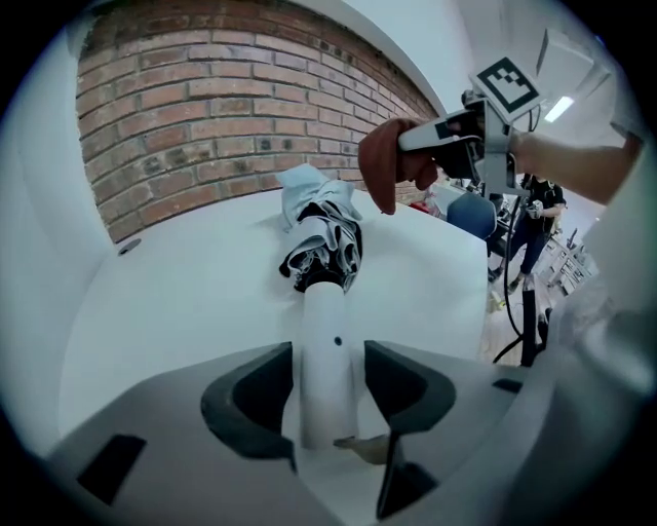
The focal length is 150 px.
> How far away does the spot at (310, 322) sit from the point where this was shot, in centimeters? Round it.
10
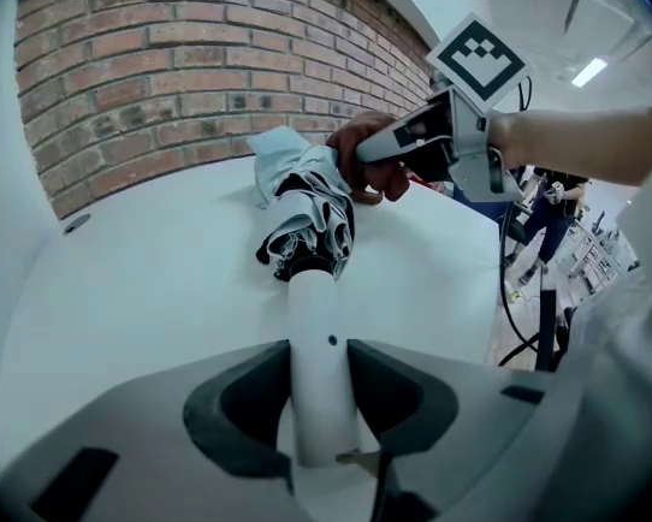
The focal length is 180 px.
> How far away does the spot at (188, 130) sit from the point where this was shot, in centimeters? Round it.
31
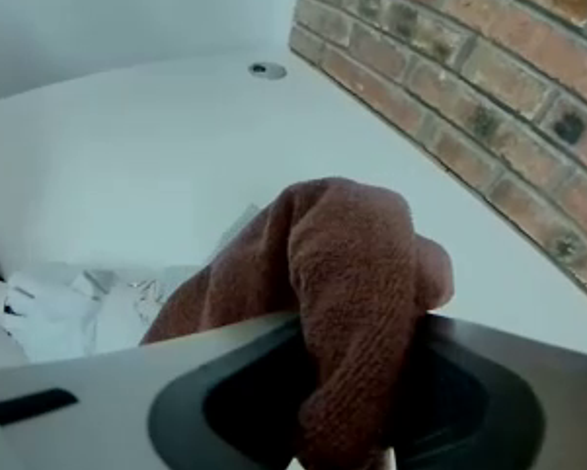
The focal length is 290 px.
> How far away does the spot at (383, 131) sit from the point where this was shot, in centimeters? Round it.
41
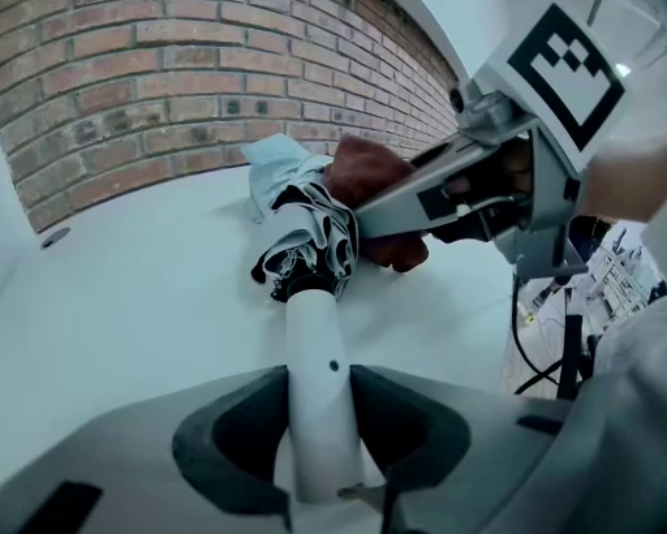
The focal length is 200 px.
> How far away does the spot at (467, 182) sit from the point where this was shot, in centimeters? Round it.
10
